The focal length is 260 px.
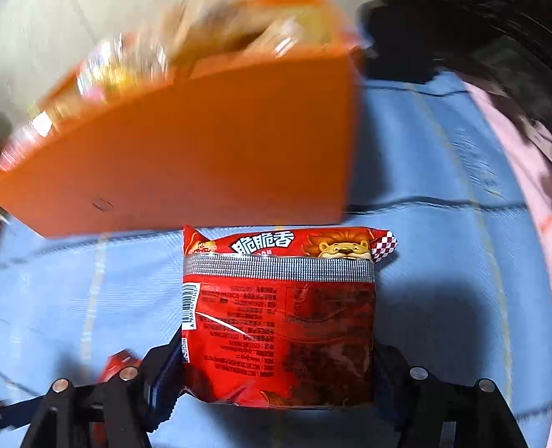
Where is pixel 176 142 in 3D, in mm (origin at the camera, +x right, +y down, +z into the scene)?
(-46, -40, 111)

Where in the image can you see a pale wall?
(44, 22)

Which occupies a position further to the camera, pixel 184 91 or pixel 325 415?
pixel 325 415

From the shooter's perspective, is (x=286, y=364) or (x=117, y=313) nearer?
(x=286, y=364)

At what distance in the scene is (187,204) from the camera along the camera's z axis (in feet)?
0.520

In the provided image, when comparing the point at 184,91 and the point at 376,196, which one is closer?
the point at 184,91

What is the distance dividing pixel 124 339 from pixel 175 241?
3.43 inches

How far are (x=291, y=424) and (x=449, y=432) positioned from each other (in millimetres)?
99

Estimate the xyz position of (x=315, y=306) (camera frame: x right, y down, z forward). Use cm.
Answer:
(1.3, 2.8, 8.4)

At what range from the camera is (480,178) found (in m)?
0.173

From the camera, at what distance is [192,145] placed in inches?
4.47

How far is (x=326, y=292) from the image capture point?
0.085 m

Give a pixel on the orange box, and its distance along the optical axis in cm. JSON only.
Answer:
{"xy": [199, 159], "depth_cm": 12.3}

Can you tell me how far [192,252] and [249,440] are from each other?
116 mm

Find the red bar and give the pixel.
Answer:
[115, 368]

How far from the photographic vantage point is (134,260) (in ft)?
0.617

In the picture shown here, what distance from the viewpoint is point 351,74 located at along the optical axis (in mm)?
78

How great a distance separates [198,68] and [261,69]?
0.024 m

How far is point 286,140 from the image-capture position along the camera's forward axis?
0.110 m

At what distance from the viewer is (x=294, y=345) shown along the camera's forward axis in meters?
0.080
